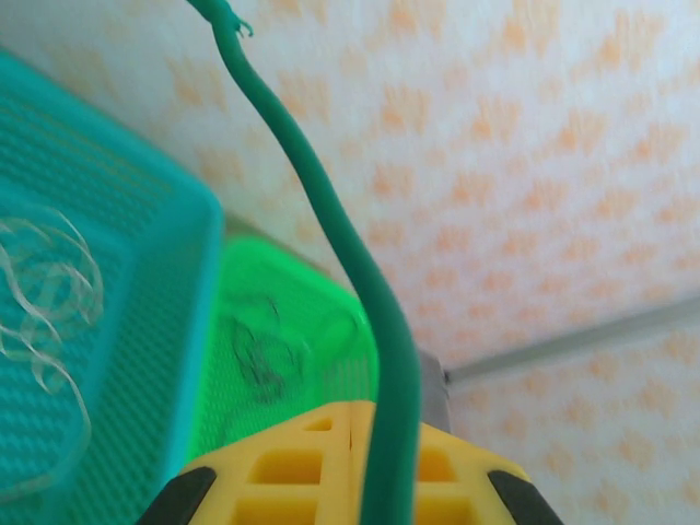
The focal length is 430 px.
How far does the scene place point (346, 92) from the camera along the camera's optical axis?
0.39 metres

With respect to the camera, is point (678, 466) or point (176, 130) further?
point (678, 466)

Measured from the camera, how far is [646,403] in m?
0.72

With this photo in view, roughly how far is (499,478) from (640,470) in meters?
0.83

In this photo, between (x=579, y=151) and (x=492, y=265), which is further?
(x=492, y=265)

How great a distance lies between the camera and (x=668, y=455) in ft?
2.20

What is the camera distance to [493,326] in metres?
0.80

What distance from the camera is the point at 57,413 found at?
334 mm

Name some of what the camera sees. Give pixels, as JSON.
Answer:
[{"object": "thin green cable", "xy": [372, 295]}]

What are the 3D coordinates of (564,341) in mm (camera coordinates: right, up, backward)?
(423, -150, -822)

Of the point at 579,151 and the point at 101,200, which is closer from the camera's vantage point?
the point at 101,200

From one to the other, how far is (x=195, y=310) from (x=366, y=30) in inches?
10.55

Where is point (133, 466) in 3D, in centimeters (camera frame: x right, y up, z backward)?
(-14.8, -14.3, -30.0)

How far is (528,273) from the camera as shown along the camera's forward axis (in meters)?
0.65

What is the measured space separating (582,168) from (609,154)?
2.9 cm

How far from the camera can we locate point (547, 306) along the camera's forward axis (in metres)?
0.74

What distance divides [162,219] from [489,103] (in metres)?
0.34

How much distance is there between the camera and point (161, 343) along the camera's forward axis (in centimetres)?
35.2
